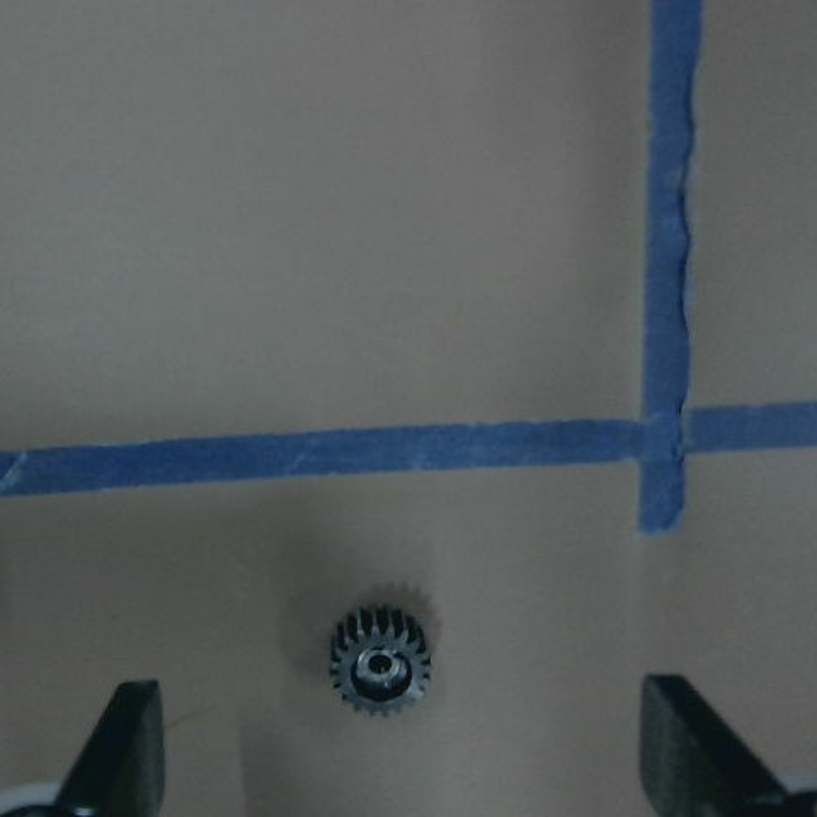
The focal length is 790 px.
how far the gear at (382, 662) from gripper fingers
Answer in mm.
around 13 mm
